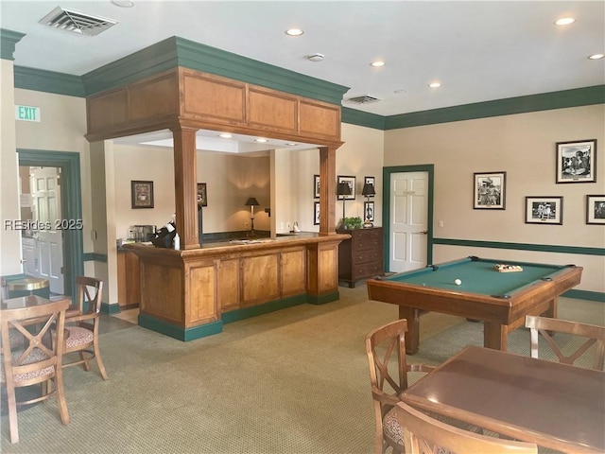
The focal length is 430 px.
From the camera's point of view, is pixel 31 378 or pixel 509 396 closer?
pixel 509 396

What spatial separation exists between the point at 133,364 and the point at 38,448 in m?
1.42

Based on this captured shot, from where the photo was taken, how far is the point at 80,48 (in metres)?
4.69

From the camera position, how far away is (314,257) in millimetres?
6480

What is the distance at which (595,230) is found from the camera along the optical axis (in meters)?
6.59

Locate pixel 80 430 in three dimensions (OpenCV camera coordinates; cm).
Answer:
(-153, 141, 299)

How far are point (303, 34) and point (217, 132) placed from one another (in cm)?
152

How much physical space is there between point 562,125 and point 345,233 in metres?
3.85

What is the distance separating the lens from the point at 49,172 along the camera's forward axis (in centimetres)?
661

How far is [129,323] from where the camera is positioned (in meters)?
5.55

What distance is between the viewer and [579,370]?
6.84 ft

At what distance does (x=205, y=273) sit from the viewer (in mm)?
4977

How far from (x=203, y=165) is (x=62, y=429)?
229 inches

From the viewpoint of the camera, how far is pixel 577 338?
4.97 meters

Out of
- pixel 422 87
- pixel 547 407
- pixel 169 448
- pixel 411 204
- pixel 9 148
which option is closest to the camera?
pixel 547 407

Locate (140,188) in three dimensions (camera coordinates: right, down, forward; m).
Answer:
(-2.65, -0.63, 7.06)

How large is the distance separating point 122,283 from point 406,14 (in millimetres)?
4965

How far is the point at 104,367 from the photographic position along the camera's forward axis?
4.07 meters

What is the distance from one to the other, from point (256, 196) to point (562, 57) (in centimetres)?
567

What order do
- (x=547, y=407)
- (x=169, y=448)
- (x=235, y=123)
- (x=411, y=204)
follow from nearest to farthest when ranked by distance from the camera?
(x=547, y=407)
(x=169, y=448)
(x=235, y=123)
(x=411, y=204)

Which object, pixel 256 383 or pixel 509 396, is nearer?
pixel 509 396

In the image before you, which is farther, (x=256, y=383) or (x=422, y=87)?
(x=422, y=87)

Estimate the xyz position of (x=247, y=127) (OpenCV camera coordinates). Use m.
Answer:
(-0.67, -1.21, 5.23)
